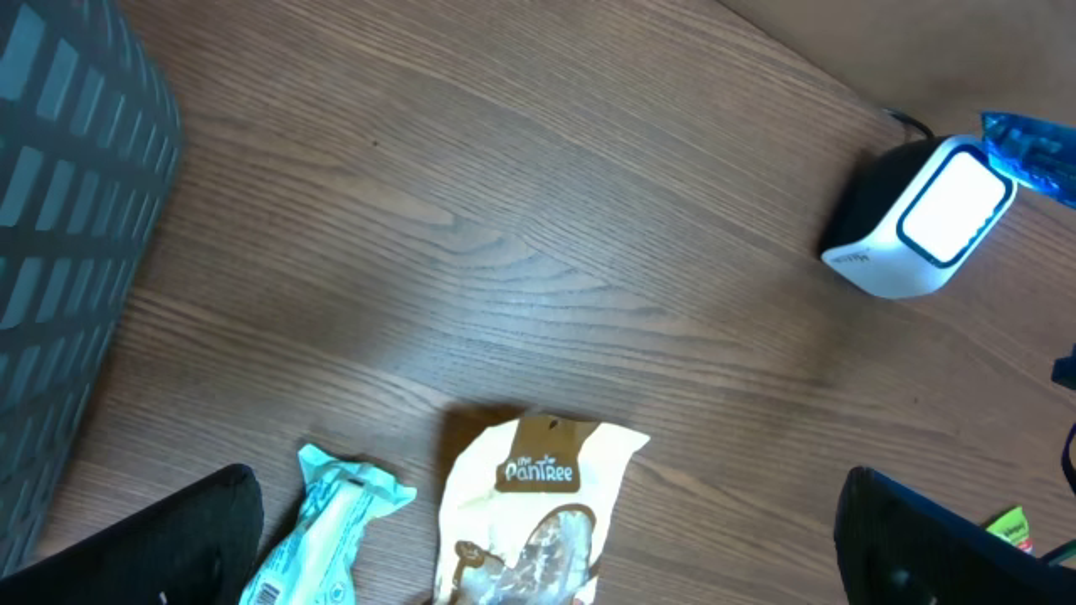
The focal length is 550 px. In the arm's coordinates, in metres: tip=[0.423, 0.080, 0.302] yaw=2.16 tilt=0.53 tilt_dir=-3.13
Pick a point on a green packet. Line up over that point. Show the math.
Green packet: at (357, 494)
Where the gripper would land: (407, 342)
Gap right in the image ≈ -0.033 m
Gap up in the image ≈ -0.092 m
Image right, in the arm's axes = (cos(yaw), sin(yaw)) = (cos(2.16), sin(2.16)) = (-0.556, 0.831)
Image up, in the arm's axes = (-sin(yaw), cos(yaw)) = (-0.831, -0.556)
Move = gap right × image right + gap up × image up = -0.033 × (-0.556, 0.831) + (-0.092) × (-0.831, -0.556) = (0.095, 0.024) m
New position = tip + move = (0.423, 0.080) + (0.095, 0.024) = (0.518, 0.104) m
Distance to move = √(0.095² + 0.024²) = 0.098 m
Lined up already (within 0.02 m)? 0.098 ≥ 0.02, so no
